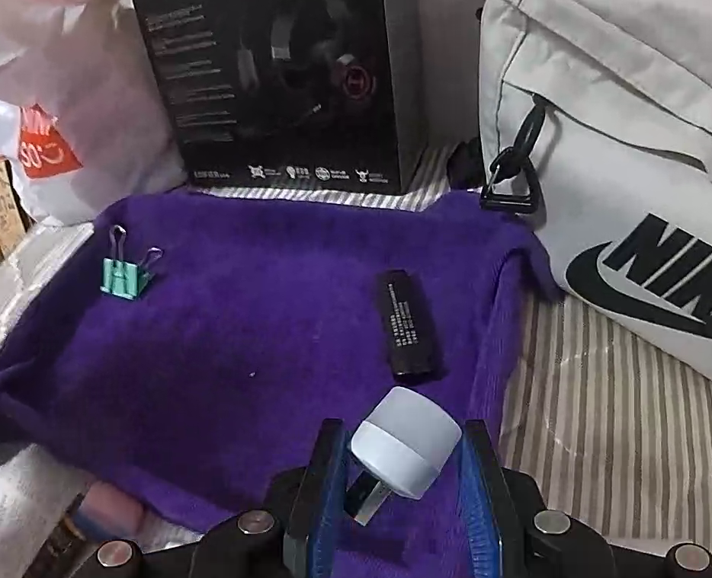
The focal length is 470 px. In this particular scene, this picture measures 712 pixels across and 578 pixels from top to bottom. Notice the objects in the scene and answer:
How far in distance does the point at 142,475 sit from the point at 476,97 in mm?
379

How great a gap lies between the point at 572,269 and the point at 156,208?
0.32 meters

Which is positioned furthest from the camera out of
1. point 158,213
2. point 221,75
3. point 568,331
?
point 158,213

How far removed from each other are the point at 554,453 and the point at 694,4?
0.24 m

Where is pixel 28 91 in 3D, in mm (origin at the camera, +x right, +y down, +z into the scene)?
(-266, -160, 285)

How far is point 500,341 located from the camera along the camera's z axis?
217mm

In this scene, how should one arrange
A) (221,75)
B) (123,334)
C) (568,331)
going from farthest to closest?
(221,75)
(123,334)
(568,331)

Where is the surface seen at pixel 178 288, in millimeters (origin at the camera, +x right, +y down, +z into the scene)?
(-131, -2, 329)

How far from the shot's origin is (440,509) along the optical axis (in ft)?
0.60

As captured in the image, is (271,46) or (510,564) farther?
(271,46)

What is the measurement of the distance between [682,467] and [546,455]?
2.97 inches

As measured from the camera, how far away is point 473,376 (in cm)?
23.8

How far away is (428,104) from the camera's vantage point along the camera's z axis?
402 mm

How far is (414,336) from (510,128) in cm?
12.4

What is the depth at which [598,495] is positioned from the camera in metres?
0.18

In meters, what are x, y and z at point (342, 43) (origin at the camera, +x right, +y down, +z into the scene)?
(-0.012, -0.168, 0.289)

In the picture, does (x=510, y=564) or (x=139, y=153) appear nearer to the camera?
(x=510, y=564)

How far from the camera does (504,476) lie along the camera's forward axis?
87mm

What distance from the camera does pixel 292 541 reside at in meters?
0.07

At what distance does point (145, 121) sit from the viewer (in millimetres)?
379

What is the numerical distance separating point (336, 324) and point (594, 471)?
166 mm

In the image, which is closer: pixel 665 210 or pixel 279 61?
pixel 665 210

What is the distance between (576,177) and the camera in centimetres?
20.8
